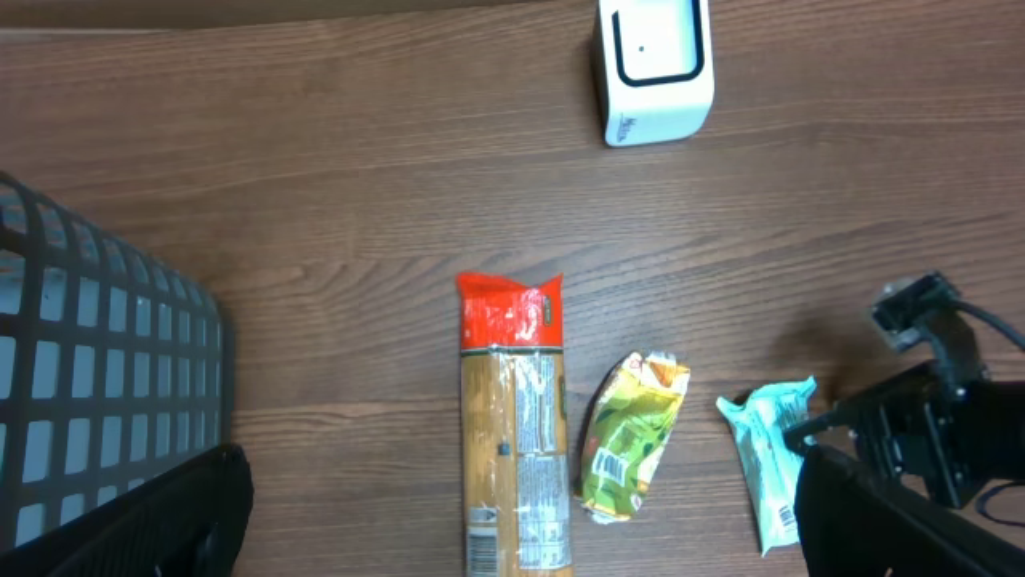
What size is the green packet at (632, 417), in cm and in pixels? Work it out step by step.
True size ≈ 13.4 cm
Edge pixels: (592, 518), (658, 353)
Size in the image = √((658 - 592)² + (518 - 353)²) = 178 px
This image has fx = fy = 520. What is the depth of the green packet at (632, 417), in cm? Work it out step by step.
Distance from the camera = focal length · true size / size in the image = 520 · 13.4 / 178 = 39.1 cm
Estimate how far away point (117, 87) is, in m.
0.508
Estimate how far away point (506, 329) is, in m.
0.418
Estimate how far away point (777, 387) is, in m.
0.415
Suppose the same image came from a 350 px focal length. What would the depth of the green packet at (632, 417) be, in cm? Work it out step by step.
Distance from the camera = focal length · true size / size in the image = 350 · 13.4 / 178 = 26.3 cm
